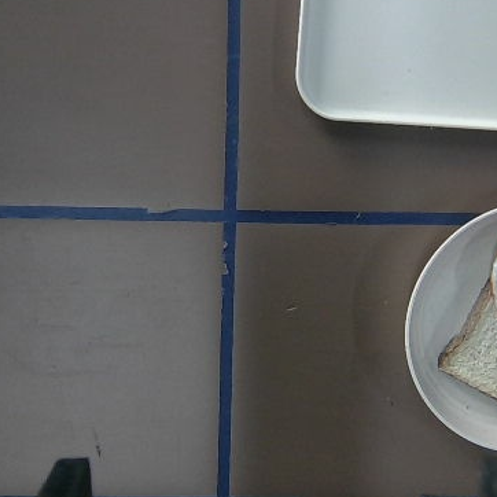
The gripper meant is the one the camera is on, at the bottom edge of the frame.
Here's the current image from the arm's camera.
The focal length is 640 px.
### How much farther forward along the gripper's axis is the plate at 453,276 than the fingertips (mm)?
342

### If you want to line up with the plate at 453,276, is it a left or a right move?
right

